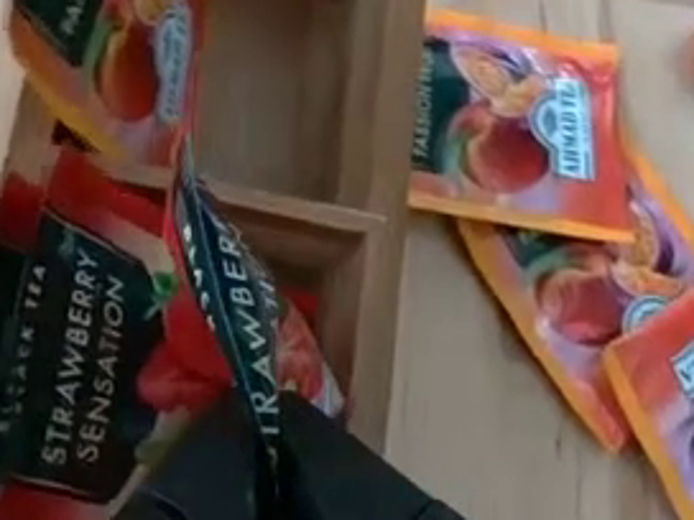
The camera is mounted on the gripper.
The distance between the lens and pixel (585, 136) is 0.238 m.
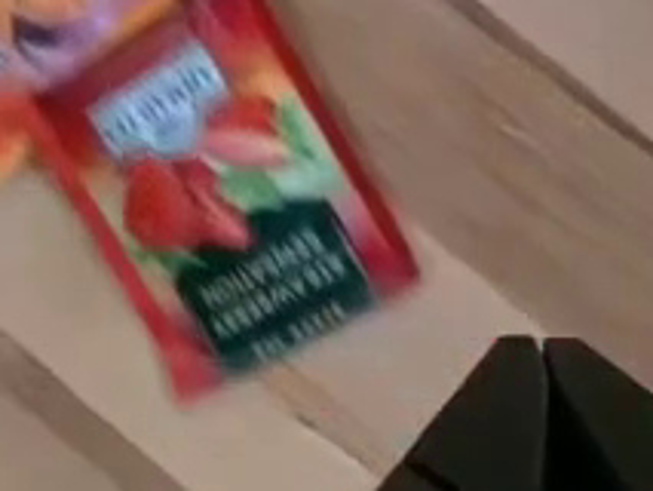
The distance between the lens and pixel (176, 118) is 0.218 m.
